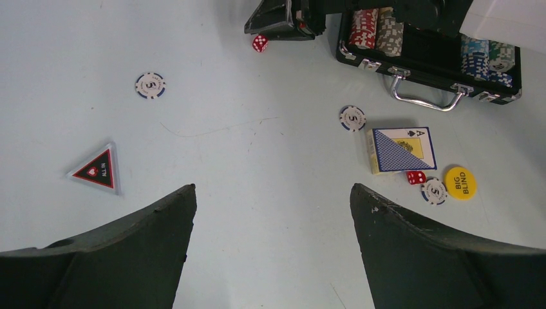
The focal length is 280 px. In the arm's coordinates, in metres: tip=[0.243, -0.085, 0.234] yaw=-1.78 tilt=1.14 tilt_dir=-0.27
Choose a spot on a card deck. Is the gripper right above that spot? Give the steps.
Card deck: at (403, 149)
Where the gripper would land: (254, 214)
Gap right in the picture ≈ 0.212 m
Gap up in the picture ≈ 0.089 m
Picture right, in the arm's axes = (cos(yaw), sin(yaw)) = (cos(-1.78), sin(-1.78)) = (-0.208, -0.978)
Picture up, in the arm's axes = (-sin(yaw), cos(yaw)) = (0.978, -0.208)
Move = gap right · picture right + gap up · picture up = 0.212 · (-0.208, -0.978) + 0.089 · (0.978, -0.208) = (0.043, -0.226) m
Goal = tip + move = (0.243, -0.085) + (0.043, -0.226) = (0.286, -0.311) m
Distance to move = √(0.043² + (-0.226)²) = 0.230 m
Lined up (within 0.02 m)? 0.230 ≥ 0.02, so no
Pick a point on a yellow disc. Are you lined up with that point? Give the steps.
Yellow disc: at (459, 181)
Where the gripper would land: (254, 214)
Gap right in the picture ≈ 0.307 m
Gap up in the picture ≈ 0.047 m
Picture right, in the arm's axes = (cos(yaw), sin(yaw)) = (cos(-1.78), sin(-1.78)) = (-0.208, -0.978)
Picture up, in the arm's axes = (-sin(yaw), cos(yaw)) = (0.978, -0.208)
Move = gap right · picture right + gap up · picture up = 0.307 · (-0.208, -0.978) + 0.047 · (0.978, -0.208) = (-0.018, -0.310) m
Goal = tip + move = (0.243, -0.085) + (-0.018, -0.310) = (0.225, -0.395) m
Distance to move = √((-0.018)² + (-0.310)²) = 0.311 m
Lined up (within 0.02 m)? 0.311 ≥ 0.02, so no
